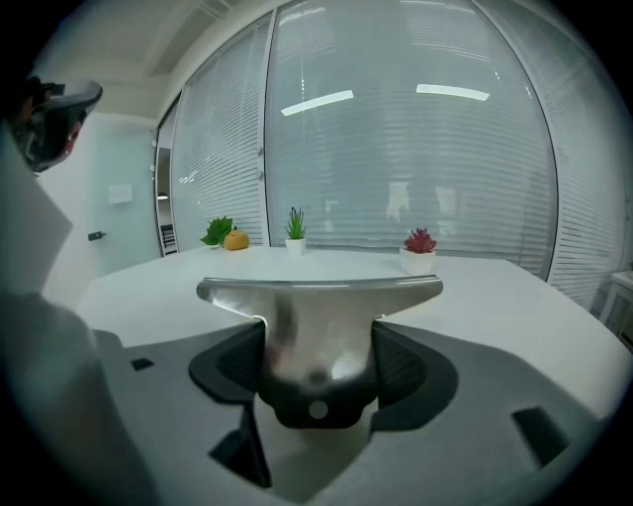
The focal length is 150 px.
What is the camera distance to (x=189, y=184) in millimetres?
758

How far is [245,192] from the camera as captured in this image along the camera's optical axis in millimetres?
567

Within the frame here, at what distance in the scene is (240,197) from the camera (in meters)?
0.584

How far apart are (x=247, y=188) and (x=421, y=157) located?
0.617m

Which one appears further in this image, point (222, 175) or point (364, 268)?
point (222, 175)

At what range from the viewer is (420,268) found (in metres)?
0.234

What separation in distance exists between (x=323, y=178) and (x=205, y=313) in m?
0.445

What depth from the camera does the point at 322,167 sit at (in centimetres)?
42.6

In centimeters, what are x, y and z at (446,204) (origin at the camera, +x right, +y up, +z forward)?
(34.7, 12.4, 31.6)

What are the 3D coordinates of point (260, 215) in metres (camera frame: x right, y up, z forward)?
(-0.216, 0.133, 0.547)

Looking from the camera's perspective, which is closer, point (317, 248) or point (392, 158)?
point (392, 158)

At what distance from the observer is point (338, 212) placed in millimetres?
441

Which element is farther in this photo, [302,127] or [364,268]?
[302,127]

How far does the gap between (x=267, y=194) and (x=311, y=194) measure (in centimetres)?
17.9

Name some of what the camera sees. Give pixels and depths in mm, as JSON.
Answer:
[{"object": "red plant", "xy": [420, 241], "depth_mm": 239}]

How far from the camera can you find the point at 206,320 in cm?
16.7

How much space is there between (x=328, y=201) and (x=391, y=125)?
292mm

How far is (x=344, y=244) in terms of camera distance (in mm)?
455
